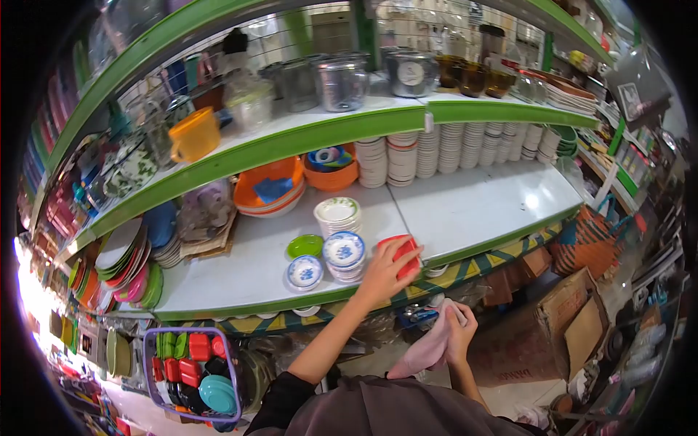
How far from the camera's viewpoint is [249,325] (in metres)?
0.593

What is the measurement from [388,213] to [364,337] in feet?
1.752

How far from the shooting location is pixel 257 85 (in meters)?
0.296

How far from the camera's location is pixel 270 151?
1.029 feet

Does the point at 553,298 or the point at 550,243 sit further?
the point at 550,243

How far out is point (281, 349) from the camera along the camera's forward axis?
0.716 m

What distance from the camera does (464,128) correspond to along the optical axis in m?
0.623

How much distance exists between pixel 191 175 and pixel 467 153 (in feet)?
2.619

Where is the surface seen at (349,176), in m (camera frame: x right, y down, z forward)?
(-0.027, -0.130, 0.672)

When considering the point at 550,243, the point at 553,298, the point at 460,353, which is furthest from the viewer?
the point at 550,243

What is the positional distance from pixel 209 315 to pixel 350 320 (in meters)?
0.462

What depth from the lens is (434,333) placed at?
0.408 metres

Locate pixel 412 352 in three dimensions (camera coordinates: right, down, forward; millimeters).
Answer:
(119, 289, 416)

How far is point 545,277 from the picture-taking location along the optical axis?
725mm

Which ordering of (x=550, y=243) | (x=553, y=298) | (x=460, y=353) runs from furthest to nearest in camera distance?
(x=550, y=243) → (x=553, y=298) → (x=460, y=353)

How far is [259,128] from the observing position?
0.326m

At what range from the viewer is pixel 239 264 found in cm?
58.0

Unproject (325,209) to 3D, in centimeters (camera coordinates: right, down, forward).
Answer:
(-7.4, -2.4, 51.1)

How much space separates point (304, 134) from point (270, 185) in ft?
1.450

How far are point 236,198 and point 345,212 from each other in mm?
370

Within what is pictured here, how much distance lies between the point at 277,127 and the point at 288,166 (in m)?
0.378
